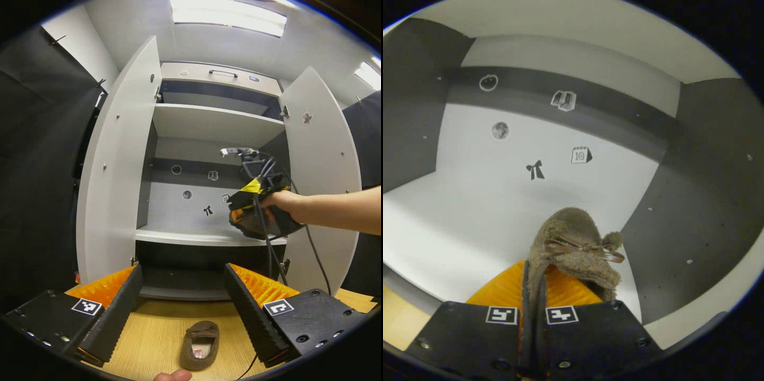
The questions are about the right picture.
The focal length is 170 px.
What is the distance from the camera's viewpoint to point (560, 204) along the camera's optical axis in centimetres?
36.6

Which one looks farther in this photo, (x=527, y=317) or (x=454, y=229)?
(x=454, y=229)

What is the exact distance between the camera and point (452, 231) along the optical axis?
7.92 inches

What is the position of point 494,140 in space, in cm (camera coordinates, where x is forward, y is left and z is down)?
(30.8, 15.7, -11.8)

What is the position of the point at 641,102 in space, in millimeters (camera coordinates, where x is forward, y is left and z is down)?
(273, -147, -192)

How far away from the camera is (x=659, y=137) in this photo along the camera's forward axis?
0.300m

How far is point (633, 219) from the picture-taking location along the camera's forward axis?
0.356m

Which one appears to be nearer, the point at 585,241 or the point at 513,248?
the point at 585,241

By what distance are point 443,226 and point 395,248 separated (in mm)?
95

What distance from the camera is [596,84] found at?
263 mm

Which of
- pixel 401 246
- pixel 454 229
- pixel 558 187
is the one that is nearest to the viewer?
pixel 401 246

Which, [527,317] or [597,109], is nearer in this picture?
[527,317]

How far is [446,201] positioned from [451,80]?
1.042 feet

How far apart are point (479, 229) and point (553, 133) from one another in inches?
9.32

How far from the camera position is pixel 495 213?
0.291m

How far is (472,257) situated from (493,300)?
0.144 m

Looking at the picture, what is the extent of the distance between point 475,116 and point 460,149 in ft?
0.305

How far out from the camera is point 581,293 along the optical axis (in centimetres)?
8.9

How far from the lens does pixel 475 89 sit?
0.834ft

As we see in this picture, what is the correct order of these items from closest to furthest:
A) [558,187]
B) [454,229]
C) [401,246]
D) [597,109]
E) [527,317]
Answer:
[527,317], [401,246], [454,229], [597,109], [558,187]

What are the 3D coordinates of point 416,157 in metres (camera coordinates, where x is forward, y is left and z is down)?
(0.237, 0.321, -0.088)

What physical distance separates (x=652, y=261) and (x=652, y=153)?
0.226 metres

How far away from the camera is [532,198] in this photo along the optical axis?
14.21 inches
